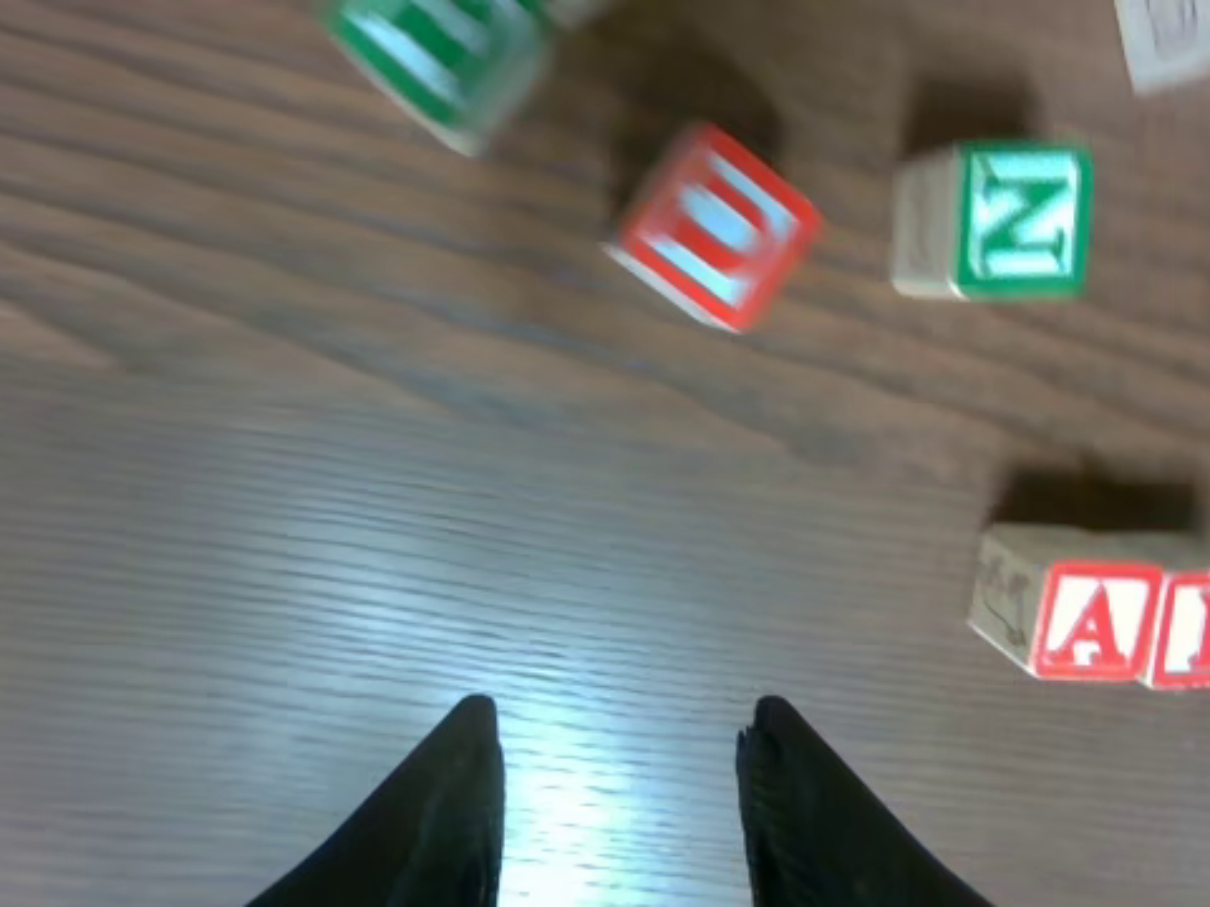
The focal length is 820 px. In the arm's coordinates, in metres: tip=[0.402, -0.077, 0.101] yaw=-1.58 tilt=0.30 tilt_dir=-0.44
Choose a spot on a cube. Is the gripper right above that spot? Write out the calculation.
Cube: at (994, 200)
Where the gripper would land: (555, 508)
Error right in the picture ≈ 0.087 m
Error up in the picture ≈ 0.072 m
Picture right, in the arm's axes = (cos(yaw), sin(yaw)) = (cos(-1.58), sin(-1.58)) = (-0.009, -1.000)
Picture up, in the arm's axes = (-sin(yaw), cos(yaw)) = (1.000, -0.009)
Move = error right * picture right + error up * picture up = 0.087 * (-0.009, -1.000) + 0.072 * (1.000, -0.009) = (0.071, -0.088) m
New position = tip + move = (0.402, -0.077) + (0.071, -0.088) = (0.473, -0.165) m
Length of the move = sqrt(0.071^2 + (-0.088)^2) = 0.113 m
Lined up (within 0.02 m)? 0.113 >= 0.02, so no
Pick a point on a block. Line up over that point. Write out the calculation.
Block: at (719, 225)
Where the gripper would land: (555, 508)
Error right in the picture ≈ 0.030 m
Error up in the picture ≈ 0.065 m
Picture right, in the arm's axes = (cos(yaw), sin(yaw)) = (cos(-1.58), sin(-1.58)) = (-0.009, -1.000)
Picture up, in the arm's axes = (-sin(yaw), cos(yaw)) = (1.000, -0.009)
Move = error right * picture right + error up * picture up = 0.030 * (-0.009, -1.000) + 0.065 * (1.000, -0.009) = (0.065, -0.031) m
New position = tip + move = (0.402, -0.077) + (0.065, -0.031) = (0.467, -0.108) m
Length of the move = sqrt(0.065^2 + (-0.031)^2) = 0.072 m
Already lined up (within 0.02 m)? 0.072 >= 0.02, so no
